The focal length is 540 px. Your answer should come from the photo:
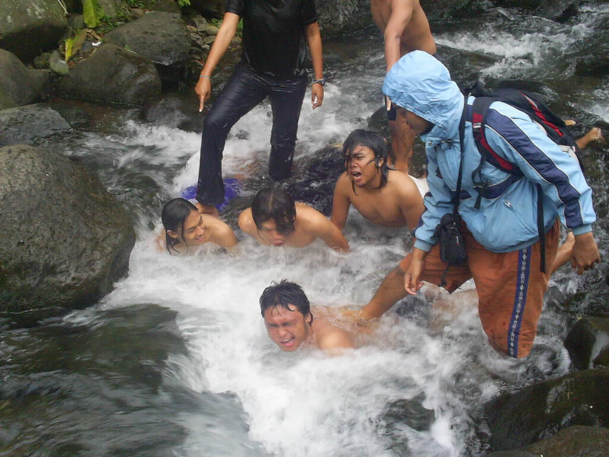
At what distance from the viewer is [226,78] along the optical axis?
303 inches

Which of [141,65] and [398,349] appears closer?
[398,349]

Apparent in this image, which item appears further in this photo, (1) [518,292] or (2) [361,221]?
(2) [361,221]

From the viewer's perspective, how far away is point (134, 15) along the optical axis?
8.64 metres

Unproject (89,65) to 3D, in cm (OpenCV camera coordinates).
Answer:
(-286, -216, 720)

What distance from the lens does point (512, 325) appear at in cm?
300

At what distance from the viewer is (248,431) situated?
339 cm

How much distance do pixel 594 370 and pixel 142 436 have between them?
252cm

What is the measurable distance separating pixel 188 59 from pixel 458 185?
622 centimetres

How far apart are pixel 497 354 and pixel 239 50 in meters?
6.54

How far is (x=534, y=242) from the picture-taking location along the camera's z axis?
2736 millimetres

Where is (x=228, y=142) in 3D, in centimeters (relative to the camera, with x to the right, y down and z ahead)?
(-93, -105, 660)

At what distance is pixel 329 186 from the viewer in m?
5.49

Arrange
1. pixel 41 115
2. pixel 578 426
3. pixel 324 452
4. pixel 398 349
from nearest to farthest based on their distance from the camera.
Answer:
1. pixel 578 426
2. pixel 324 452
3. pixel 398 349
4. pixel 41 115

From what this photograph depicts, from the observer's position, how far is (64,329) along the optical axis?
13.0 ft

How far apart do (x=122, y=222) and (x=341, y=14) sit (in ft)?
20.2

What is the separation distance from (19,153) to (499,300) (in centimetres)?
373

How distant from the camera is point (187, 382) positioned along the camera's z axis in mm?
3564

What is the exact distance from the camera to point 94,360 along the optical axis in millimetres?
3473

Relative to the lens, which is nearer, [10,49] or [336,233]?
[336,233]

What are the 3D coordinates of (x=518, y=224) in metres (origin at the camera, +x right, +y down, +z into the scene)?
(1.04, -0.02, 2.65)

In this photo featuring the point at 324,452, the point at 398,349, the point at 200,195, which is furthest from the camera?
the point at 200,195

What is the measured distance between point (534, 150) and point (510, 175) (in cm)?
23
